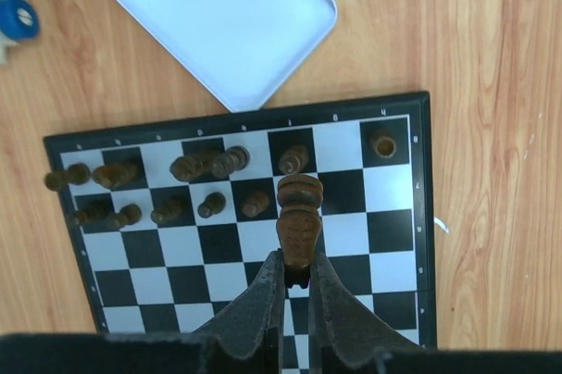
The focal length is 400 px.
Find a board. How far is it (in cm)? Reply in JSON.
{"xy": [166, 272], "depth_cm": 31.5}
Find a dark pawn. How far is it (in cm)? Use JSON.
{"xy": [212, 206], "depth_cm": 27.7}
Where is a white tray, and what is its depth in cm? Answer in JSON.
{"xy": [242, 31], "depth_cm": 27.3}
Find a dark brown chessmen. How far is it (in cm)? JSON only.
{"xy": [75, 175], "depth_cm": 29.0}
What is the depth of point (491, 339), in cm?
31.9
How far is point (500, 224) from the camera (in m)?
0.293
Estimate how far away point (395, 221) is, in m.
0.284
